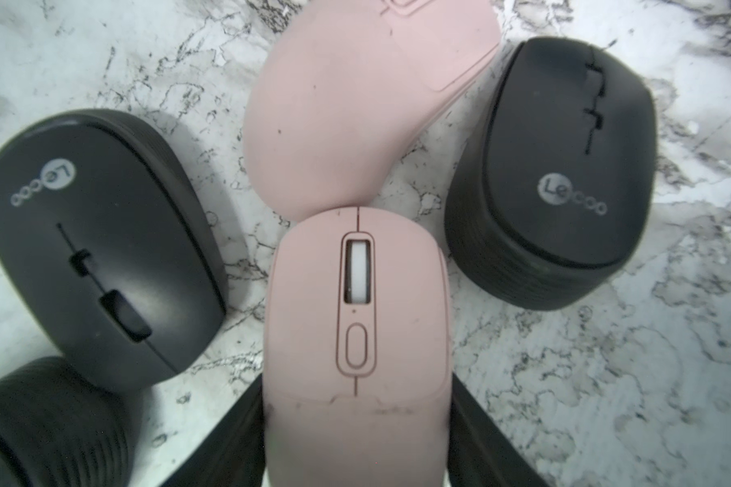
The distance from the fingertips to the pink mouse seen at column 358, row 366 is 34 millimetres.
